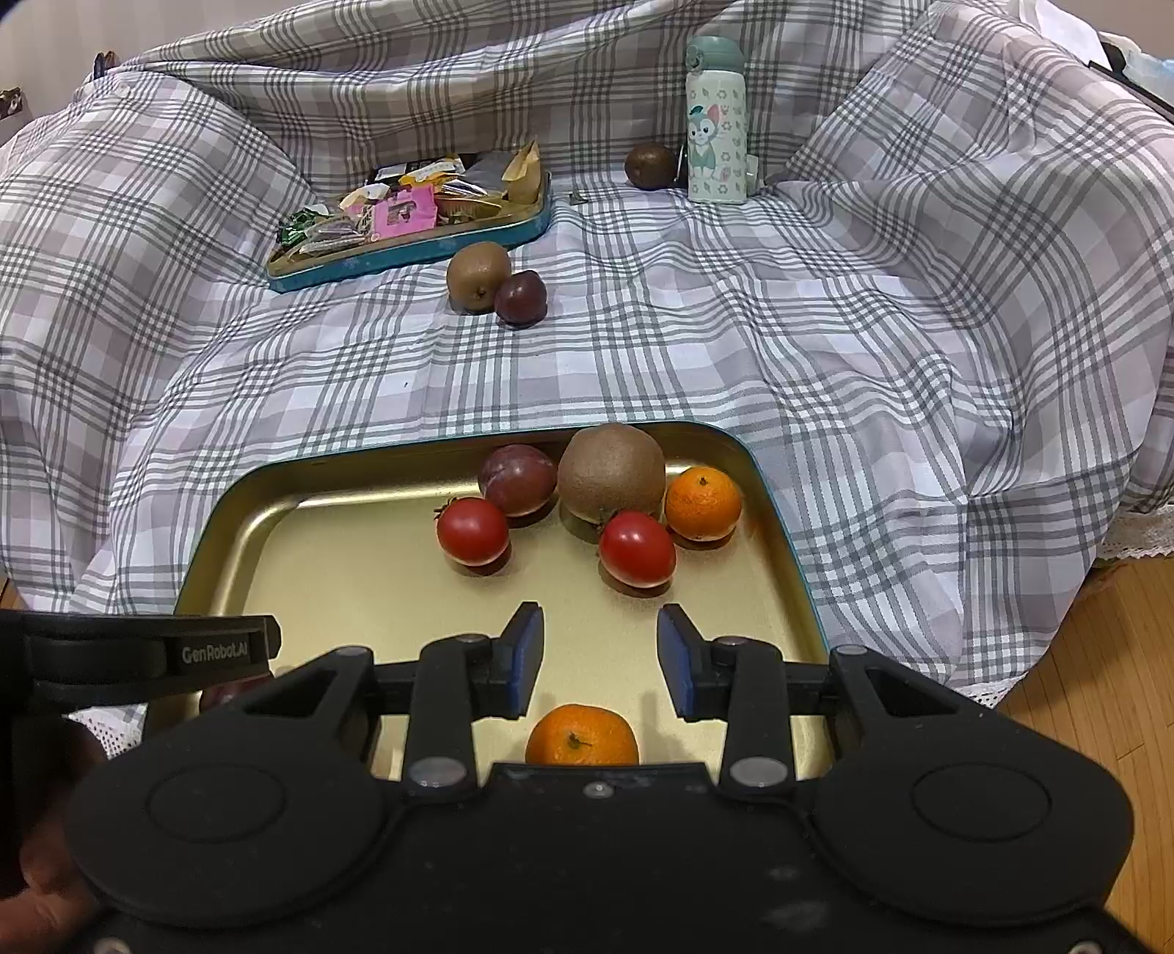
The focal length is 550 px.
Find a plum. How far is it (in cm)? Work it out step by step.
Location: (522, 297)
Edge pixels: (495, 307), (547, 294)
Size in the image = √((547 - 495)² + (307 - 294)²) = 54 px
Physical size ≈ 3.8 cm
Distance from the camera = focal length × physical size / size in the image = 550 × 3.8 / 54 = 38.7 cm
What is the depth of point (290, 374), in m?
0.366
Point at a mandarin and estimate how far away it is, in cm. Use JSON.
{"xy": [582, 734], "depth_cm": 17.9}
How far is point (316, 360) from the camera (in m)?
0.376
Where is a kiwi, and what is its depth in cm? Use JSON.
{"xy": [478, 275], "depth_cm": 37.7}
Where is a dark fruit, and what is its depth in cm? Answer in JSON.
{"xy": [650, 166], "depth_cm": 54.7}
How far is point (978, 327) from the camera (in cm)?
34.0
